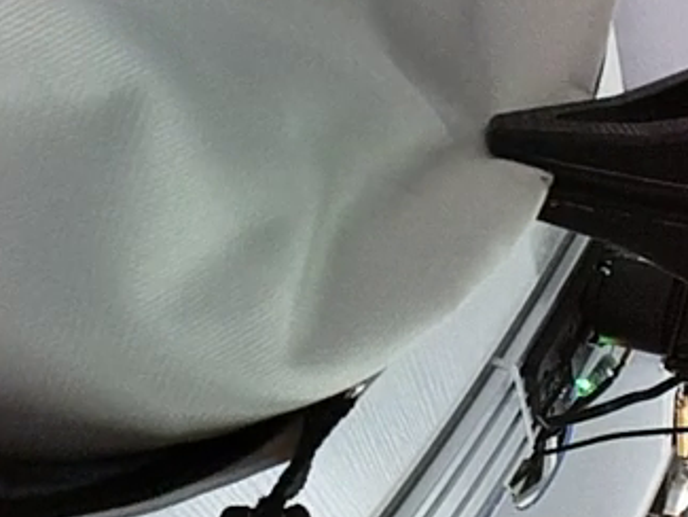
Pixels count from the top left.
Estimate how far from the lens the surface at [602, 448] is. Report lengths in mm. Digits only. -> 631
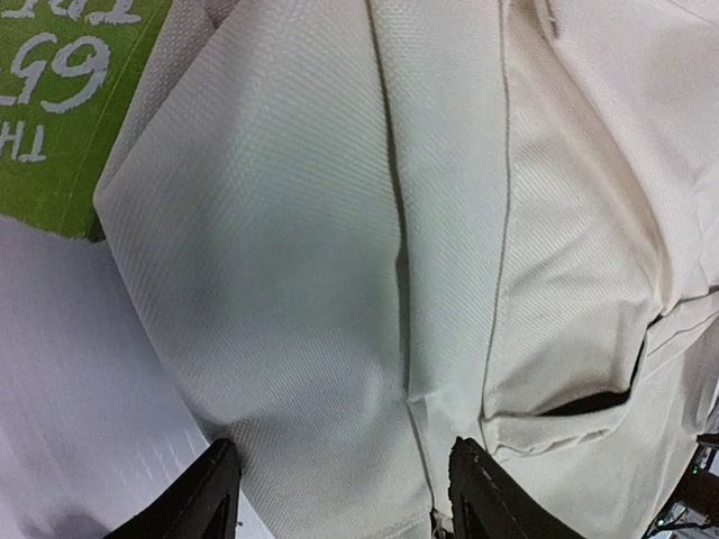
Estimate how far from the lens the surface at [513, 423] is. Report lengths in mm. Digits only. -> 129
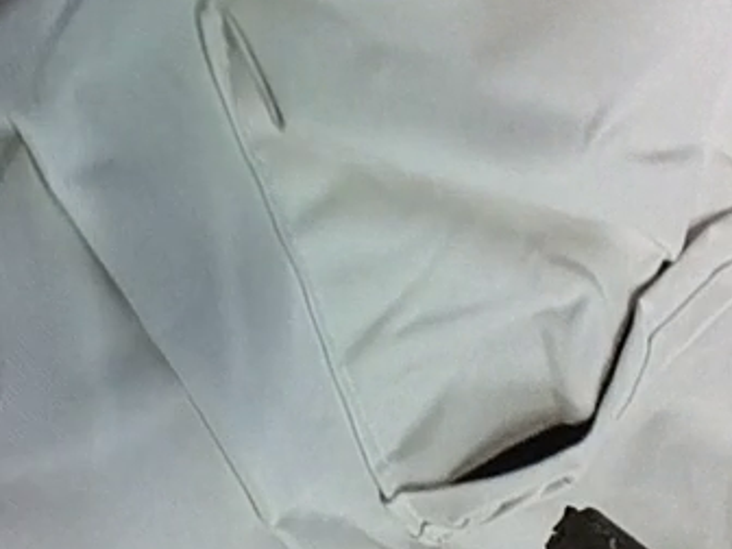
Estimate how far from the lens the surface at [212, 478] is. Report lengths in mm. Digits only. -> 155
